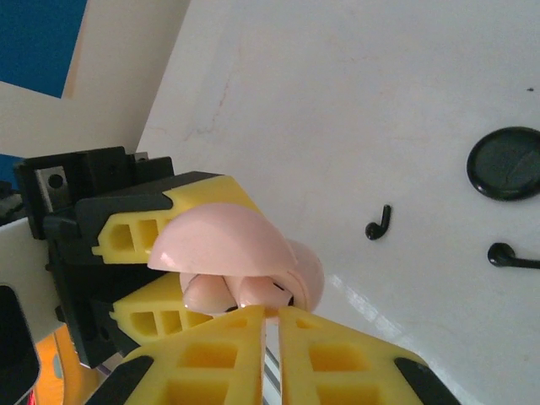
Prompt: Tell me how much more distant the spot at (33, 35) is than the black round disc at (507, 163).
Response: 0.297 meters

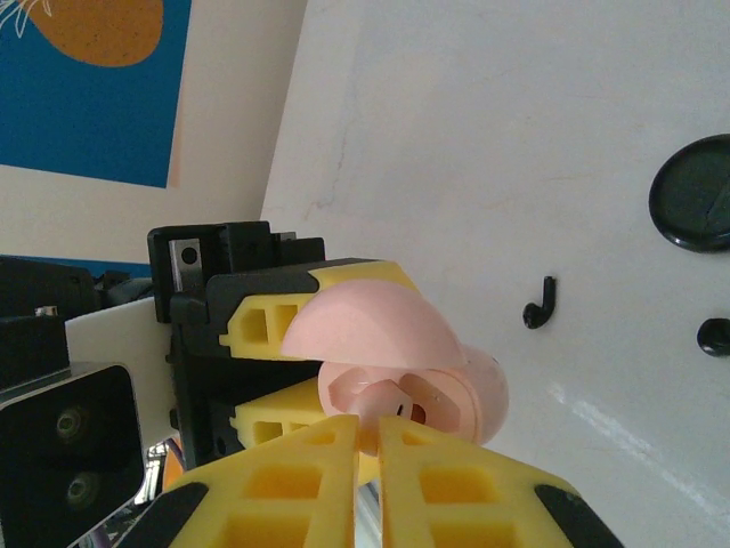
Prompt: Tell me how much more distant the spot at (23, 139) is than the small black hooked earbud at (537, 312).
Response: 0.291 meters

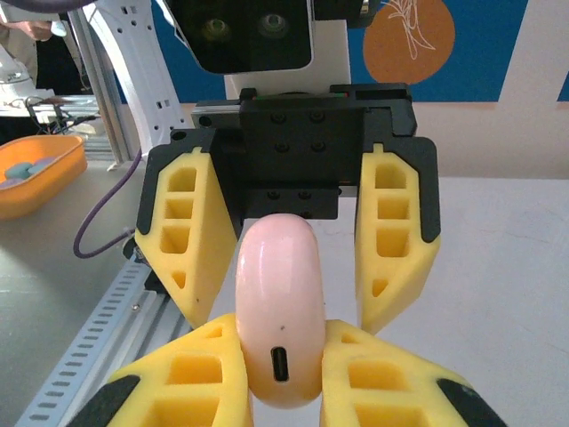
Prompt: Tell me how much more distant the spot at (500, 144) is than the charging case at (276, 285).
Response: 0.647 meters

